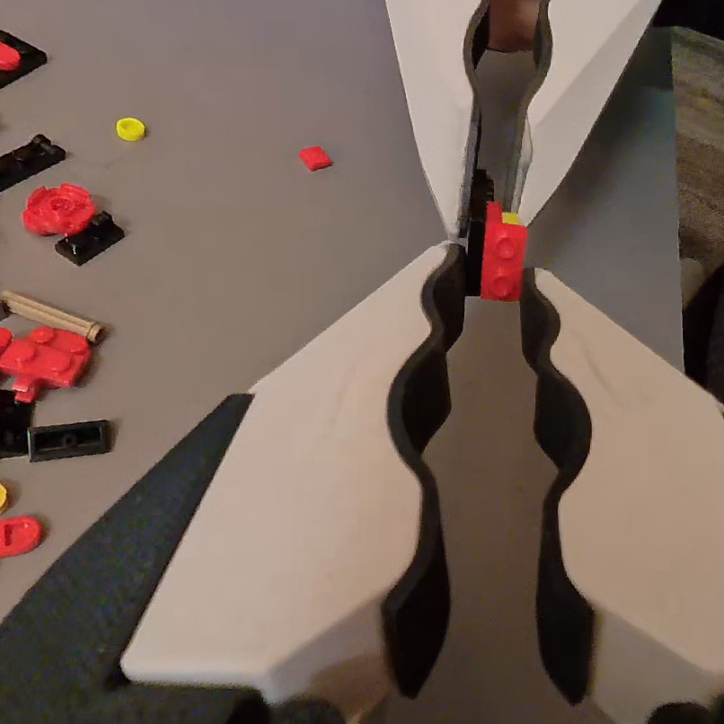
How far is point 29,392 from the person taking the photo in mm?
188

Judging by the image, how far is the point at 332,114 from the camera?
0.901ft

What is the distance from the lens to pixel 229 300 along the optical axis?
0.720 feet

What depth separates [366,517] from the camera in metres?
0.081

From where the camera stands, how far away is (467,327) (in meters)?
0.231

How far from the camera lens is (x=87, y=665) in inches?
2.82

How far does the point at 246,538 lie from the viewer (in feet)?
0.266
